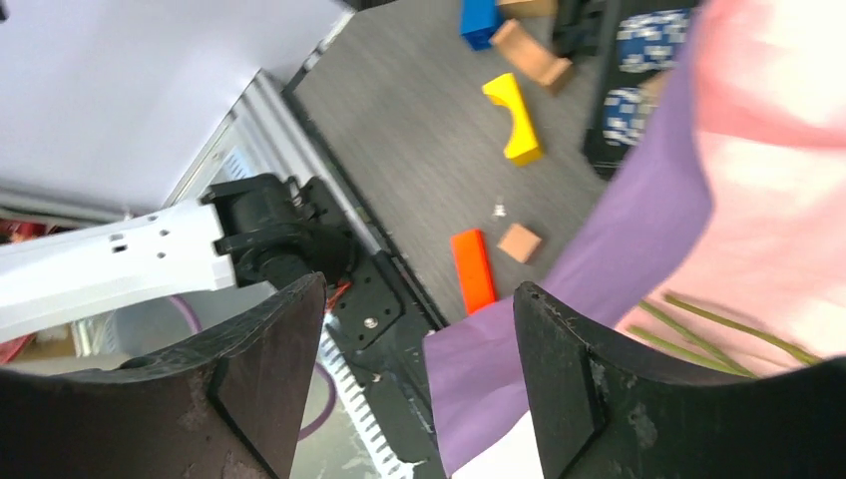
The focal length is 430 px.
forward gripper travel left to the wooden block seen at column 521, row 241 ... 13.5 centimeters.
gripper advance to level with the blue block seen at column 486, row 20 ... 31.2 centimeters.
the wooden block seen at column 521, row 241 sideways distance from gripper ... 7.8 centimeters to the right.
the blue block seen at column 486, row 20 left/right of gripper ... Right.
